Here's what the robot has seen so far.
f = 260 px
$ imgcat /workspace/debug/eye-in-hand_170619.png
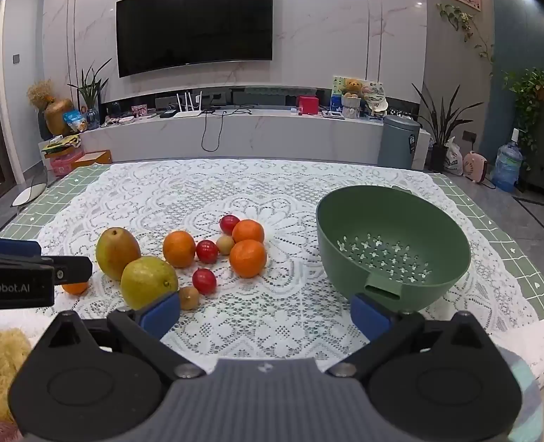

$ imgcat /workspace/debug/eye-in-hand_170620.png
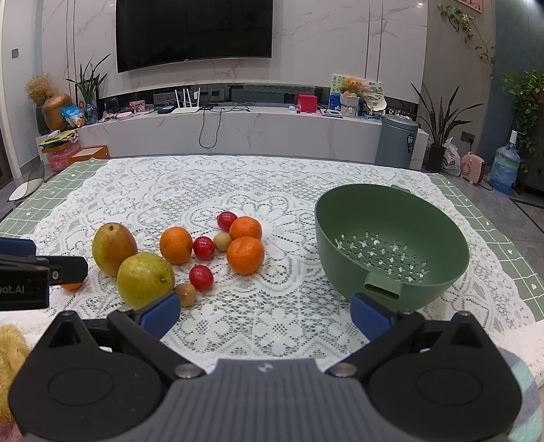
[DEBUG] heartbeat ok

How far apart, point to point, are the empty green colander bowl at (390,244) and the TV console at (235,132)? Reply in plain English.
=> It comes to 158.7 cm.
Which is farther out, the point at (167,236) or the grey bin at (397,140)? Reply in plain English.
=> The grey bin at (397,140) is further.
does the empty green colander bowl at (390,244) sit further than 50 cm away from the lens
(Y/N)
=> N
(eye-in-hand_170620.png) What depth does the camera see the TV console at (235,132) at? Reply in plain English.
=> It's 175.6 cm away.
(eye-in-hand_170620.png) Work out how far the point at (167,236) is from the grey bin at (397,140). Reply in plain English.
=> I get 159.0 cm.
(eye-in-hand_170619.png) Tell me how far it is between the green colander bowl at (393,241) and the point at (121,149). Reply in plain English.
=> Close to 210.9 cm.
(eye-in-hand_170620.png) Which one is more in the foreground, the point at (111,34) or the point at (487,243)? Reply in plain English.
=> It looks like the point at (487,243) is nearer.
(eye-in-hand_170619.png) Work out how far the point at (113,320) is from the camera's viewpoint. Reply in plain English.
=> I'd estimate 7.3 cm.
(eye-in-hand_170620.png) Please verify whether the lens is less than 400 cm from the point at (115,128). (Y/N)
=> Y
